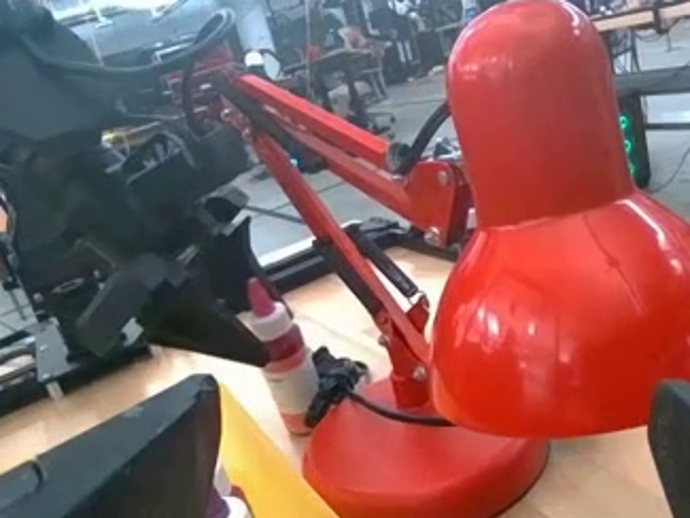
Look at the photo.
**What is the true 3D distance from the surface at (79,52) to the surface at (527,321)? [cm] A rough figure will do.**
Somewhere around 30 cm.

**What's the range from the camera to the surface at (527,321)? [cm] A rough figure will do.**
Roughly 22 cm from the viewpoint.

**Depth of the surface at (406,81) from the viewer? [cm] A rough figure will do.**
About 426 cm from the camera.

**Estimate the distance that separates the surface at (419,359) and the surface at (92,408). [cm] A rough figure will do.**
~39 cm

